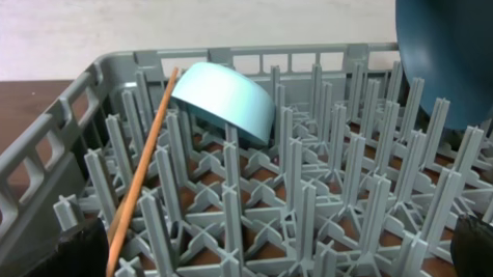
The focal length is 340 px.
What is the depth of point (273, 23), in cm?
57.8
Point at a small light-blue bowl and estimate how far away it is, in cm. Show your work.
Location: (225, 98)
Edges: (180, 77), (272, 120)
Apparent size = √((272 - 180)² + (120 - 77)²) = 102 px
True size ≈ 10.0 cm
Depth = focal length · true size / apparent size = 340 · 10.0 / 102 = 33.3 cm
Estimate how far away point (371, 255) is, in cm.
26.6
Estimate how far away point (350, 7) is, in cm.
57.4
